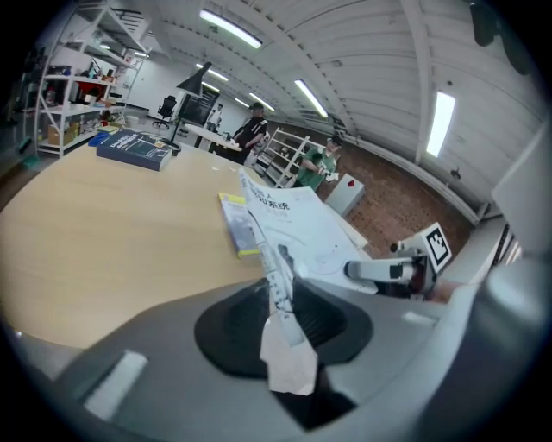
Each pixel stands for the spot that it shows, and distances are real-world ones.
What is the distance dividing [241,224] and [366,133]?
417.8 cm

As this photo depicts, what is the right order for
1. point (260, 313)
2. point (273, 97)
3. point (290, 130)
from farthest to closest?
point (290, 130) > point (273, 97) > point (260, 313)

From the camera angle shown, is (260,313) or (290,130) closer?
(260,313)

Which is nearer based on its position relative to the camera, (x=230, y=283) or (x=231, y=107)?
(x=230, y=283)

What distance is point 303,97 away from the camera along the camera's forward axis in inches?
120.73

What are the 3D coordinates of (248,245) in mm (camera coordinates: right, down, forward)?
(-69, 74, 300)

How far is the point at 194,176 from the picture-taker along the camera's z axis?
44.6 centimetres

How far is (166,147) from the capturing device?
15.93 inches

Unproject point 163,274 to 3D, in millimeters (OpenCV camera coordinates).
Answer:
(-176, 93, 151)

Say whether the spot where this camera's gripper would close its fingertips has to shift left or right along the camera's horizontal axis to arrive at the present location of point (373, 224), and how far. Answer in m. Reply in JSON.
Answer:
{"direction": "right", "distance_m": 2.296}

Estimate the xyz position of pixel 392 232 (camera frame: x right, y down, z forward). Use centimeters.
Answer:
(258.4, 41.7, 238.1)

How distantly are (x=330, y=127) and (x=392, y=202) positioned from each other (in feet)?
8.949

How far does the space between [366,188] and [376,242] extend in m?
1.363

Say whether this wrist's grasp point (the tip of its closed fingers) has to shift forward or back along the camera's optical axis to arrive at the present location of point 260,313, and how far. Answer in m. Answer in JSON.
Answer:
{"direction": "back", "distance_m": 0.026}

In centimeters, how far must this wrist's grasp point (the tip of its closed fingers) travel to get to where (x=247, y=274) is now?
17.0

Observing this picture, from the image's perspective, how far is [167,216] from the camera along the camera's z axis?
0.791 feet

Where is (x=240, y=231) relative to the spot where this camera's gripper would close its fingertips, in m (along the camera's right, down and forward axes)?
(-0.104, -0.009, 0.213)

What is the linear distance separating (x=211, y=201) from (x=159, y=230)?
7.73 inches

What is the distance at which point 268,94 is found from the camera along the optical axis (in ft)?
12.824

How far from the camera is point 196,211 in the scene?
312 mm

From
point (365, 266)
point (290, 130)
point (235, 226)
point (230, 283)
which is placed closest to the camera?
point (365, 266)

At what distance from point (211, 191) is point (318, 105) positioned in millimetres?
3349

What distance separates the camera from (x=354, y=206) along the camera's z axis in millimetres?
3101

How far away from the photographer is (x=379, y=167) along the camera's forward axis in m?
2.735

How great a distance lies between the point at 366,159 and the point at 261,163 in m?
3.019

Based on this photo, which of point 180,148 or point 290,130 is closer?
point 180,148

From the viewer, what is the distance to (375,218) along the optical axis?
2.695 m
